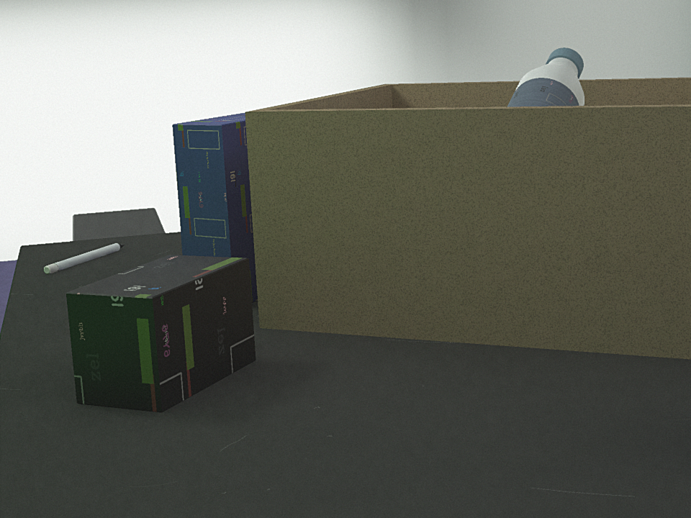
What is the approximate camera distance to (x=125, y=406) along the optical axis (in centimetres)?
82.0

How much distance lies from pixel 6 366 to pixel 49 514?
30.2cm

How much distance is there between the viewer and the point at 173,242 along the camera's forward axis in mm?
1401

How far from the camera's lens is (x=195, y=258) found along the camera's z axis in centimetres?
90.9

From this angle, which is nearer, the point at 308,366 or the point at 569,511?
the point at 569,511

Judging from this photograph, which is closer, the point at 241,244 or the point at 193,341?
the point at 193,341

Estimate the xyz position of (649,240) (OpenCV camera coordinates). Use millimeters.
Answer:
(204, -12, 859)

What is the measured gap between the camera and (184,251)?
1096 mm

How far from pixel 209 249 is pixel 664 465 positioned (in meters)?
0.505

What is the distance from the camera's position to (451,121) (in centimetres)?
90.4

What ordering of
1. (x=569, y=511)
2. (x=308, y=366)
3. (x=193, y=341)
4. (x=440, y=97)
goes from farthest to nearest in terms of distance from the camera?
1. (x=440, y=97)
2. (x=308, y=366)
3. (x=193, y=341)
4. (x=569, y=511)

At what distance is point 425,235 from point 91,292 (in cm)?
25.0

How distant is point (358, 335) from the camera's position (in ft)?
3.182

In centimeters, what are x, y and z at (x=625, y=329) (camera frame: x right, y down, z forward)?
(19.2, 4.8, 87.9)

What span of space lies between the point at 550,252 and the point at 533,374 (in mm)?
93

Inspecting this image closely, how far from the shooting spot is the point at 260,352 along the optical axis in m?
0.937

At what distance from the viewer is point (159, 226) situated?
2.858 m
